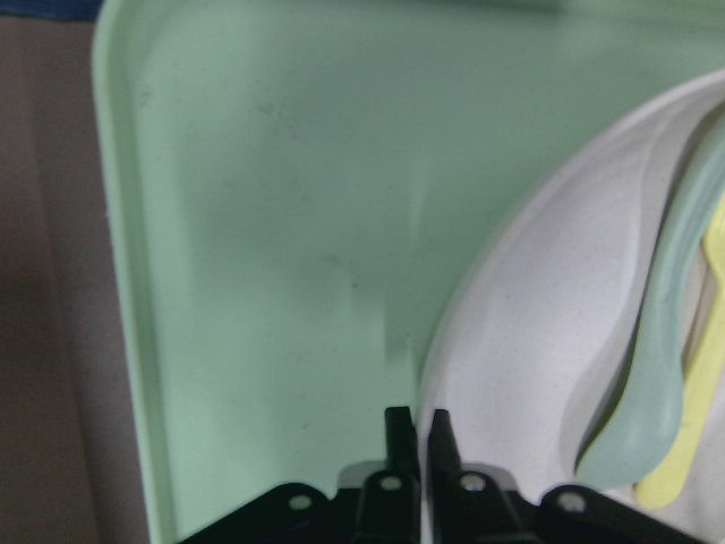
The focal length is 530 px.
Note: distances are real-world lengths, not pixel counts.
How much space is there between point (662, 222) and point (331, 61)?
12.1cm

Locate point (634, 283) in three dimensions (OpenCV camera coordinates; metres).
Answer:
(0.093, 0.003, 0.182)

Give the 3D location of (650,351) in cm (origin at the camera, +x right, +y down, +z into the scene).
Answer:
(10.2, 2.8, 18.7)

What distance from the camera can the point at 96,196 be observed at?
143 mm

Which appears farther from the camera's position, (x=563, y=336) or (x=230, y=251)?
(x=563, y=336)

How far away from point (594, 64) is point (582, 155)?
0.113ft

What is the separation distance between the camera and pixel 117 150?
0.136 metres

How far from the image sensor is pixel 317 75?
14.4cm

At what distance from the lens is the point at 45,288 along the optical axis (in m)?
0.146

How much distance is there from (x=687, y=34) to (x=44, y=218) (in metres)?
0.209

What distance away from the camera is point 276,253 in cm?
15.8

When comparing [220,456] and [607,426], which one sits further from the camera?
[607,426]

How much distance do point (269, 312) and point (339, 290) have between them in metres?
0.023

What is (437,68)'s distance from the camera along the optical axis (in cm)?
15.3

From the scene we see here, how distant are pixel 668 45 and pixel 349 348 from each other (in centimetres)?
14.7

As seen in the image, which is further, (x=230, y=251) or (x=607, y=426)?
(x=607, y=426)

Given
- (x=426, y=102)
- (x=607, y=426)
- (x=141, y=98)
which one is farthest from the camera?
(x=607, y=426)

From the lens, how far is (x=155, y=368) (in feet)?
0.516

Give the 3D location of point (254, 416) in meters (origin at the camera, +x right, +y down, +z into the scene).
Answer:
(-0.036, 0.047, 0.172)

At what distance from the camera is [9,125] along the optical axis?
0.132 m

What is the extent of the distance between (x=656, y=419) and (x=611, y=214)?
8.1 centimetres

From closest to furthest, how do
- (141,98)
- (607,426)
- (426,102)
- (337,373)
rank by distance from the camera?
(141,98) < (426,102) < (337,373) < (607,426)

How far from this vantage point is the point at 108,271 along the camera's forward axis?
15.0 centimetres
